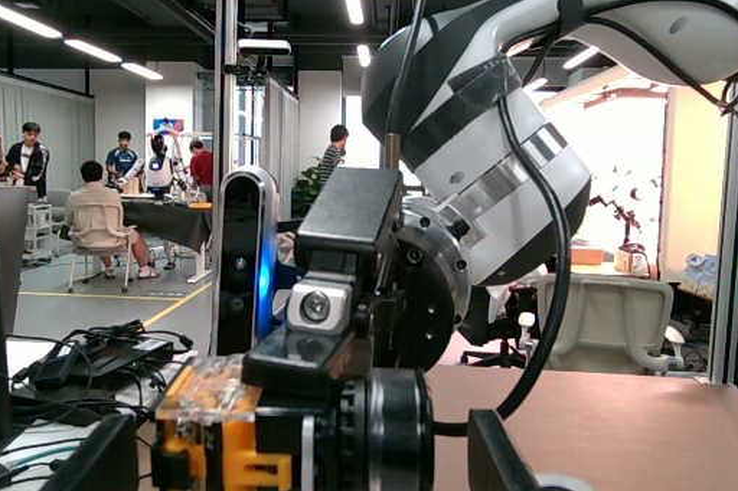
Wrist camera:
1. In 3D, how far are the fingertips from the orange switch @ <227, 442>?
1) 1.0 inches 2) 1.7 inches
1
